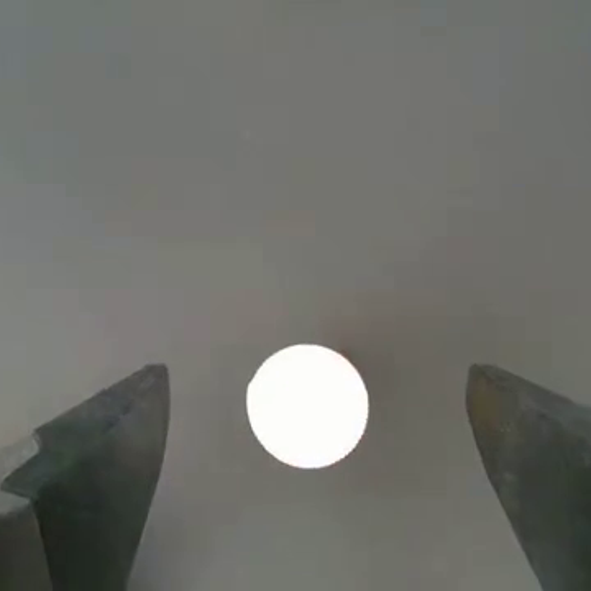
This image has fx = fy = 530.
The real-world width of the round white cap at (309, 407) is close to 2.7 cm.
